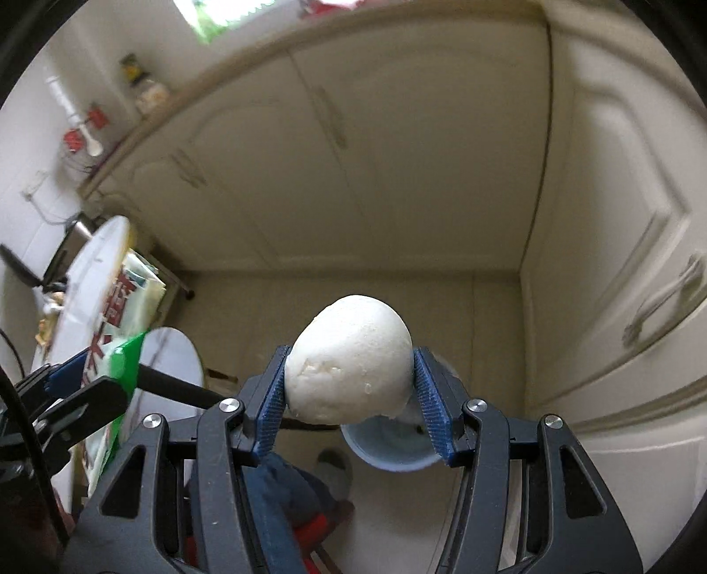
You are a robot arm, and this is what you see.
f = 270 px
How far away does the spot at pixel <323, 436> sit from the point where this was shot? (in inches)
Its depth is about 27 inches.
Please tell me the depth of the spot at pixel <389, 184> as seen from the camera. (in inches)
Roughly 21 inches from the viewpoint.
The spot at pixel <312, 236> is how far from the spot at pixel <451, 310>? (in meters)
Looks like 0.46 meters.
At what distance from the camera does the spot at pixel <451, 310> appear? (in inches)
Looks like 30 inches.
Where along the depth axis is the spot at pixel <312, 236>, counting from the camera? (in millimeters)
760 millimeters from the camera.
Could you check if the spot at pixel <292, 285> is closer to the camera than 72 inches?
yes
